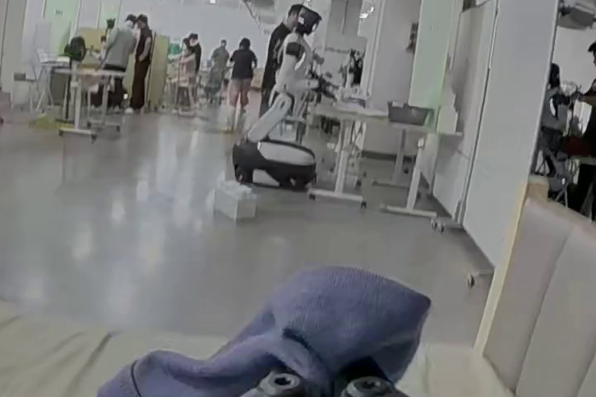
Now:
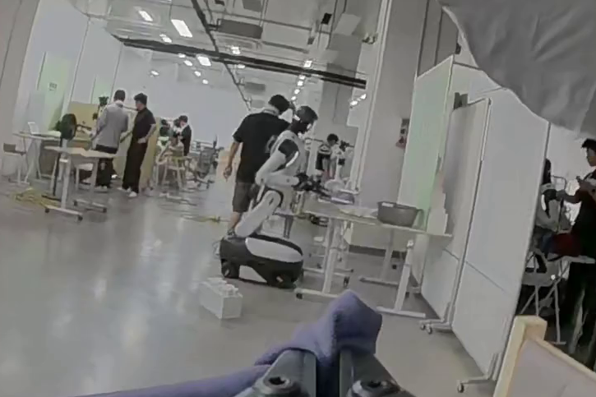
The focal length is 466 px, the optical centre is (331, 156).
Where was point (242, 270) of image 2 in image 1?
[256, 175]
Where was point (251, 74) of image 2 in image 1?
out of view
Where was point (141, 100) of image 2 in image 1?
[144, 20]
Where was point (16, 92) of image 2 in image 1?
[23, 23]
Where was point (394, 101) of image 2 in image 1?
[402, 8]
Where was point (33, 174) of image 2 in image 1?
[45, 101]
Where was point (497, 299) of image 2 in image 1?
[506, 196]
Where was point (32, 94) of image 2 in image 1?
[39, 23]
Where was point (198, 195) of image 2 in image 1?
[210, 110]
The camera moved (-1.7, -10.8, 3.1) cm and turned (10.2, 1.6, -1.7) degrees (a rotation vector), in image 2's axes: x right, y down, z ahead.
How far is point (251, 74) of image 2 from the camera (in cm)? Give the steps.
Same point in image 1: out of view, so can't triangulate
Estimated depth ≈ 660.8 cm
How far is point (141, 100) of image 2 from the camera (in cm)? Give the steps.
Same point in image 1: (144, 20)
Lens distortion: too large to triangulate
Estimated depth ≈ 605.6 cm
